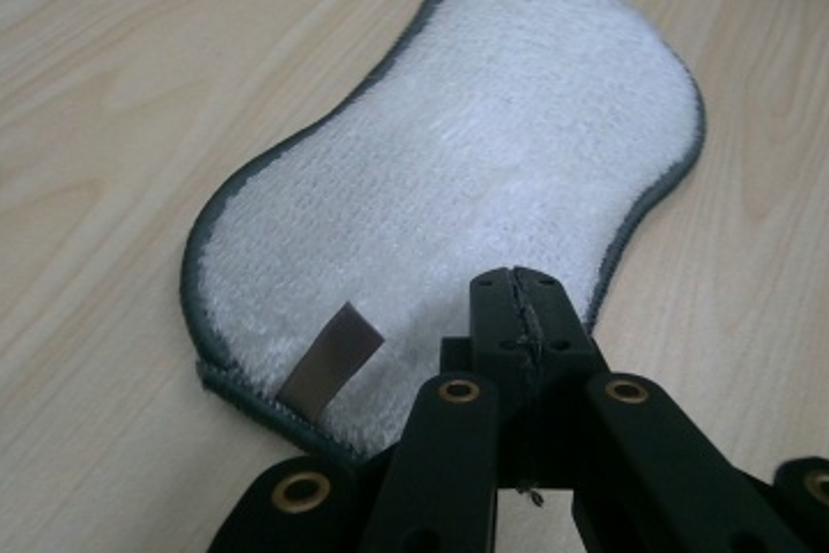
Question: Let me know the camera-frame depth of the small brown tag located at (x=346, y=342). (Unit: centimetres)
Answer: 12.2

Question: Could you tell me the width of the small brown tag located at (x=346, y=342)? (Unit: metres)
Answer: 0.011

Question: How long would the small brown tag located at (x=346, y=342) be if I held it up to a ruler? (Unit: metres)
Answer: 0.026

